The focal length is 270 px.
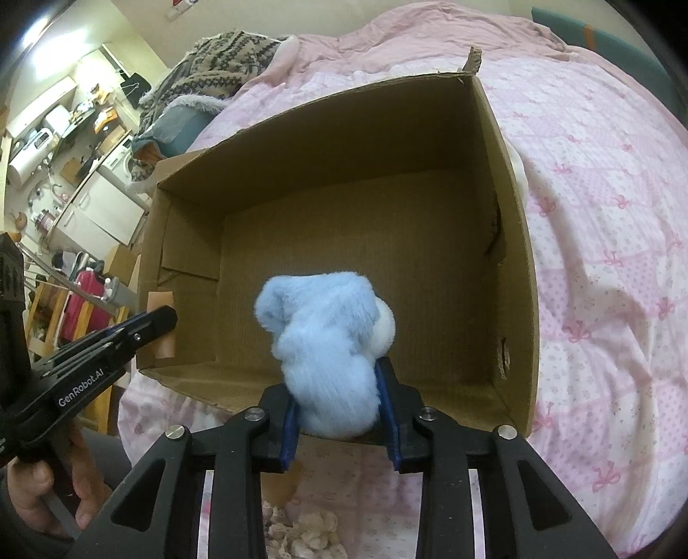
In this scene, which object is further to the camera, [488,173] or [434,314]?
[434,314]

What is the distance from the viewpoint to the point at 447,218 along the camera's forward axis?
192 mm

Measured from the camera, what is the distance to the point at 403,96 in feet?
0.393

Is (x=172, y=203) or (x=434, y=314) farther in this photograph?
(x=172, y=203)

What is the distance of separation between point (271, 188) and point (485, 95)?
204 mm

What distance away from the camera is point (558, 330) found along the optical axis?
0.166 metres

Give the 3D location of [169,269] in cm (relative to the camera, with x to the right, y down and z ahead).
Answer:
(-17.1, -2.9, 22.2)

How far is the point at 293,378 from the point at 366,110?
0.155 m

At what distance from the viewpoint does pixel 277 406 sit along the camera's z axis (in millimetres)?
85

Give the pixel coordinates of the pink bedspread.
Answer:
[601,215]

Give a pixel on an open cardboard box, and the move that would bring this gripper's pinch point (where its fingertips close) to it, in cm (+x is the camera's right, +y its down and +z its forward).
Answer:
(507, 240), offset (7.8, -6.4, -2.2)

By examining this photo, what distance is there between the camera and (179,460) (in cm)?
5.2

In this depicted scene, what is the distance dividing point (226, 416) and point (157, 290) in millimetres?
139

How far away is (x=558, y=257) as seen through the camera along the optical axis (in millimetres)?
181

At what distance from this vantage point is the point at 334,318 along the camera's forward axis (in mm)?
99

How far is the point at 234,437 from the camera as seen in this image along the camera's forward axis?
65 millimetres

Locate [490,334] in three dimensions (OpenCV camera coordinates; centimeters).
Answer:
(10.2, 2.5, 16.1)

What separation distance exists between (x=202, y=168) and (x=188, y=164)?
0.013 m

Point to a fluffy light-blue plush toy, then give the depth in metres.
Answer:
(327, 339), 0.092 metres
